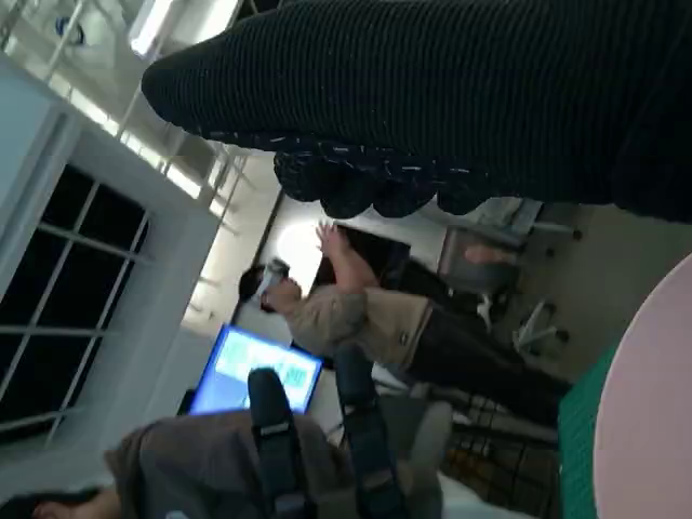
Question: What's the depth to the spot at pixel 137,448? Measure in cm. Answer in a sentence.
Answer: The distance between the lens and the spot at pixel 137,448 is 82.8 centimeters.

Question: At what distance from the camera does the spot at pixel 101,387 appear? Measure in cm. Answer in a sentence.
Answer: In camera coordinates, the spot at pixel 101,387 has a depth of 318.9 centimeters.

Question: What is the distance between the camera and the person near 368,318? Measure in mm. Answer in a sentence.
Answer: The person near 368,318 sits 1650 millimeters from the camera.

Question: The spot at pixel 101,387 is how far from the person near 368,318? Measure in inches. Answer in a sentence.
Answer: The spot at pixel 101,387 lies at a distance from the person near 368,318 of about 100.0 inches.

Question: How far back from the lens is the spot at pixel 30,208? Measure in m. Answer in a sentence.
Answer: The depth of the spot at pixel 30,208 is 1.886 meters.

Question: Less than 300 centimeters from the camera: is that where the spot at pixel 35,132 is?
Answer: yes

